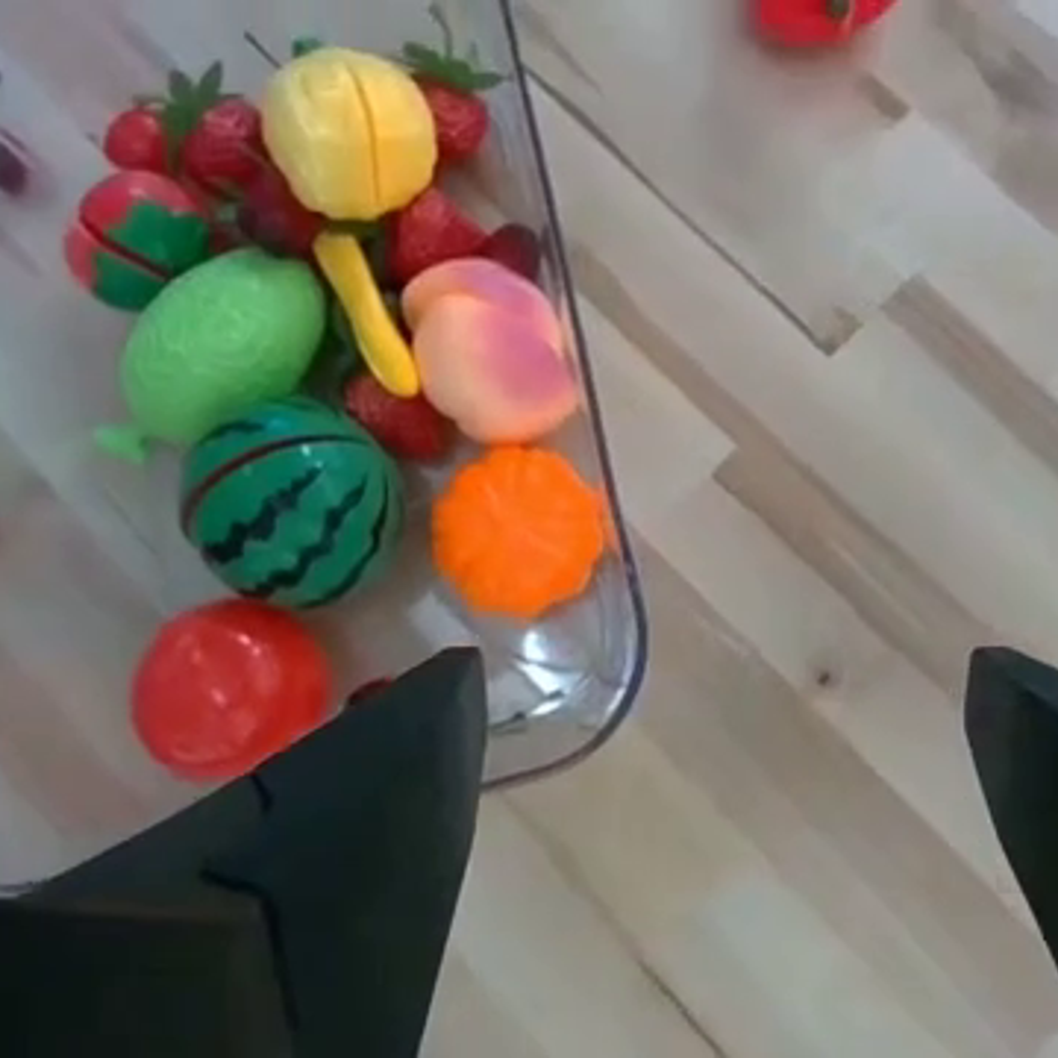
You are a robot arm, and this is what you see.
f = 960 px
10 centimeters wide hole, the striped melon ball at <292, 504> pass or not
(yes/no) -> yes
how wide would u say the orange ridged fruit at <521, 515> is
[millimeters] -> 50 millimeters
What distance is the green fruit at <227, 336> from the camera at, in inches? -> 11.1 inches
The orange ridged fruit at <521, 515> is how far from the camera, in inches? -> 11.0 inches
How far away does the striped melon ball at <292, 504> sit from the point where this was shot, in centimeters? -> 25.8 centimeters
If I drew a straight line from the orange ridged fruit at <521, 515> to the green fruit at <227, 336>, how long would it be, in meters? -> 0.102 meters
